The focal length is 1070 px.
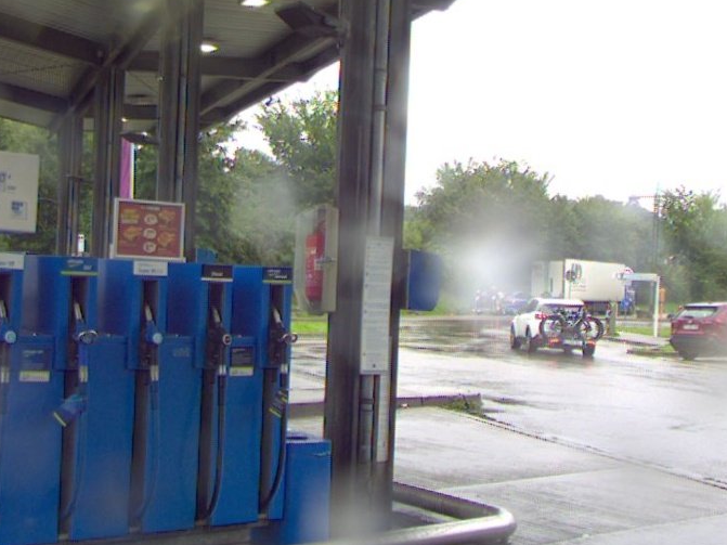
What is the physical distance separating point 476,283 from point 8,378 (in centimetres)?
7605

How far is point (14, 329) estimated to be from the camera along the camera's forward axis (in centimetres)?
476

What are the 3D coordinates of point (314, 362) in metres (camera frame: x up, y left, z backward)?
(-0.52, 0.31, -6.53)

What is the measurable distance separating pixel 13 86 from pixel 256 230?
36.2 metres

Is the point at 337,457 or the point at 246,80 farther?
the point at 246,80

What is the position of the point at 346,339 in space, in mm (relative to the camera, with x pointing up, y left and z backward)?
(-392, 120, -6536)

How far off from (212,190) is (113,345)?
159 ft

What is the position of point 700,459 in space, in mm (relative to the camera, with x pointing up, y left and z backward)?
(-1584, -2889, -9973)

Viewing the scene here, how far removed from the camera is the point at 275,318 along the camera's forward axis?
5774mm

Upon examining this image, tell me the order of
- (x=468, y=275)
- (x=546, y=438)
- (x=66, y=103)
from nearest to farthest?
(x=546, y=438) → (x=66, y=103) → (x=468, y=275)

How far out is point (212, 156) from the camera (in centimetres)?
5461

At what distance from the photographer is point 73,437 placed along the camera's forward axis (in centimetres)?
488

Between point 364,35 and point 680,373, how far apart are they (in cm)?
2759

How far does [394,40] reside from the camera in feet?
22.2

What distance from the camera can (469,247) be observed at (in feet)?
262

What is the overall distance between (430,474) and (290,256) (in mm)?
2821

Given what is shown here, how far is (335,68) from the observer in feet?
21.3

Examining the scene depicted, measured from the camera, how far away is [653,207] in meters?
82.7

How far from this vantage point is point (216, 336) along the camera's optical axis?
17.6ft

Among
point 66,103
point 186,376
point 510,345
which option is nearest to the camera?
point 186,376

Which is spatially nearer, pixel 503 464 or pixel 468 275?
pixel 503 464

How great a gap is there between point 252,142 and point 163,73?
54225 millimetres
